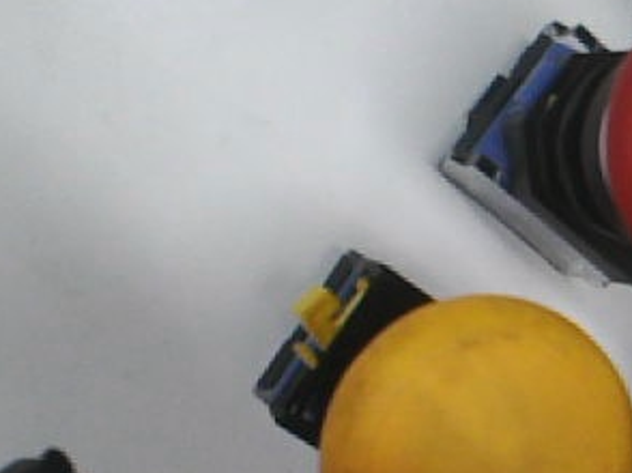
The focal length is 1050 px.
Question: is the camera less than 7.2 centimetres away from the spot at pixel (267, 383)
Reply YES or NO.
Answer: NO.

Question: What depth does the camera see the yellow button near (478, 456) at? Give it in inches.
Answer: 4.6 inches.

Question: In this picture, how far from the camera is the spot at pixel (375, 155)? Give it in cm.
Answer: 19.0 centimetres.

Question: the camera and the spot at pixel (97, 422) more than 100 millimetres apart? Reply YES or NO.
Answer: YES.

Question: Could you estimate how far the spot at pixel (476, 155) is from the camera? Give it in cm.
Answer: 17.2 centimetres.

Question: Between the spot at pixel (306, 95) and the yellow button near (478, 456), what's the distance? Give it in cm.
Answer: 9.0 centimetres.

